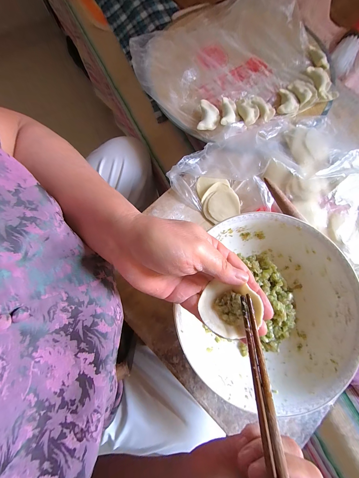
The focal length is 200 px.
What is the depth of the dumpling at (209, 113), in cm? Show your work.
Endpoints: (205, 99), (205, 130)
Actual size: about 5.3 cm
Apparent size = 130 - 99 = 31 px
Depth = focal length * actual size / apparent size = 200 * 5.3 / 31 = 34.2 cm
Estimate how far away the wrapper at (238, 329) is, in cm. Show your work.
Endpoints: (198, 310), (264, 310)
Actual size: about 6.0 cm
Apparent size = 264 - 198 = 66 px
Depth = focal length * actual size / apparent size = 200 * 6.0 / 66 = 18.2 cm
